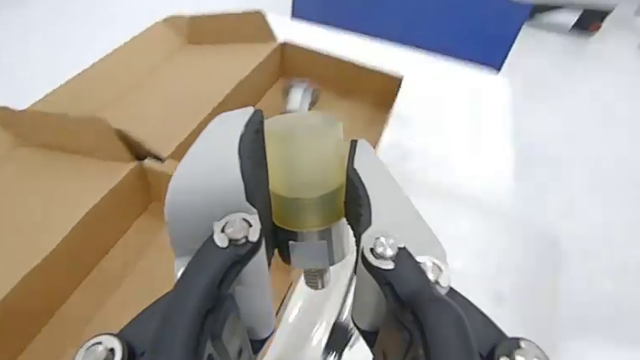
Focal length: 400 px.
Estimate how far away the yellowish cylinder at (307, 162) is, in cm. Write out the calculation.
Actual size ≈ 3.7 cm
Opposite edges: (303, 112), (313, 229)
Size in the image = √((313 − 303)² + (229 − 112)²) = 117 px
Distance from the camera = focal length × actual size / size in the image = 400 × 3.7 / 117 = 12.6 cm
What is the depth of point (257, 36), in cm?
68.3
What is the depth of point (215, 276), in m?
0.084
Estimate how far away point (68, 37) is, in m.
1.830
